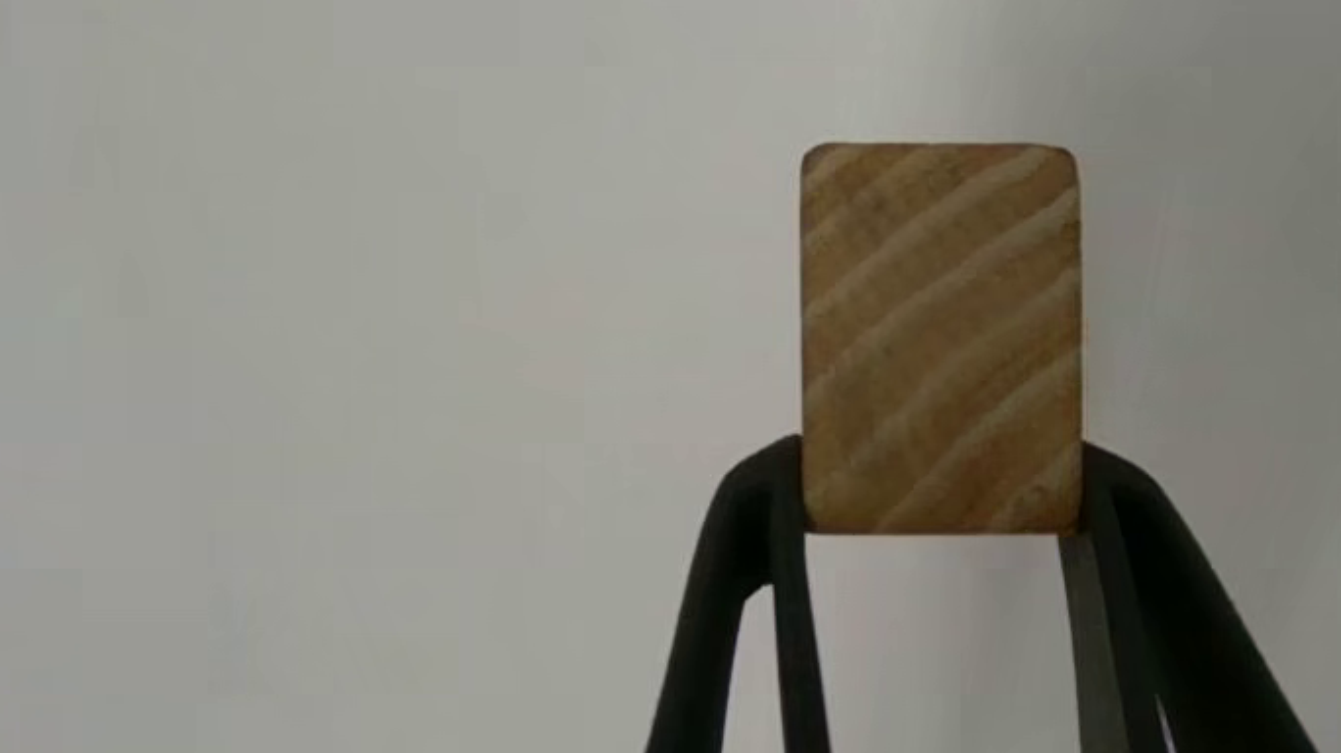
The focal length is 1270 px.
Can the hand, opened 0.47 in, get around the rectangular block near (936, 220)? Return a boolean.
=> False
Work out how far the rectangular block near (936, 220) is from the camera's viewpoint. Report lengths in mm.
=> Around 107 mm.
